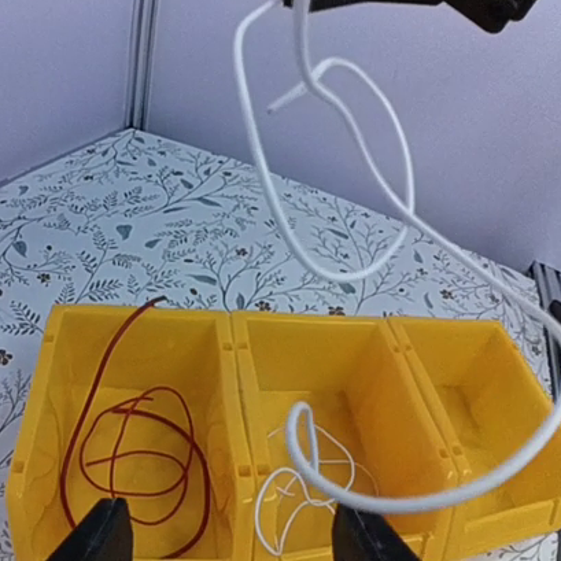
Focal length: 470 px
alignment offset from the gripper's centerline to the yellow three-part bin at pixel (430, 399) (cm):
right by 12.6 and down by 9.9
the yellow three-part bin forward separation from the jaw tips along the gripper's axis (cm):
15.6
